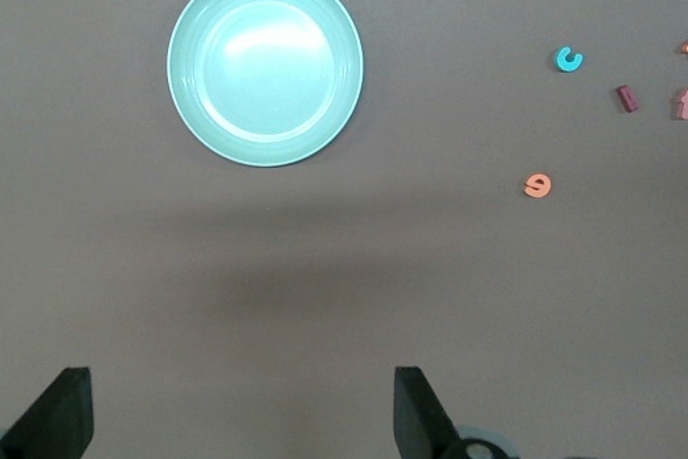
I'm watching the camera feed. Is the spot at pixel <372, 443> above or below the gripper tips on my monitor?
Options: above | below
below

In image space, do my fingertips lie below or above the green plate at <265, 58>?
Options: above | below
below

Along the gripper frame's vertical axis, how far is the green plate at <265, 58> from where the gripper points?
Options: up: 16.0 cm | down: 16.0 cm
up: 16.0 cm

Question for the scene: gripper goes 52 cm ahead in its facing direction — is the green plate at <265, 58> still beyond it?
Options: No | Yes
No

